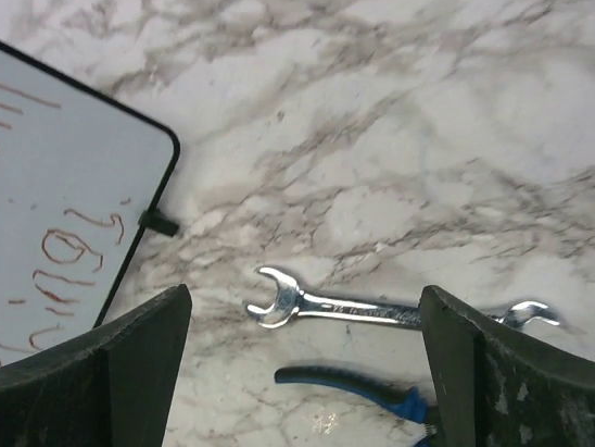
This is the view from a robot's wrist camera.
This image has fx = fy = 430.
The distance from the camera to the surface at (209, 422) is thirty-four centimetres.
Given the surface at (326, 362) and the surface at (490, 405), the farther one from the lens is the surface at (326, 362).
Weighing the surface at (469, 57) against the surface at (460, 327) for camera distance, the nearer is the surface at (460, 327).
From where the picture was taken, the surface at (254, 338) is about thirty-three centimetres away.
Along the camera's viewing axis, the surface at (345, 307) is thirty-one centimetres out.
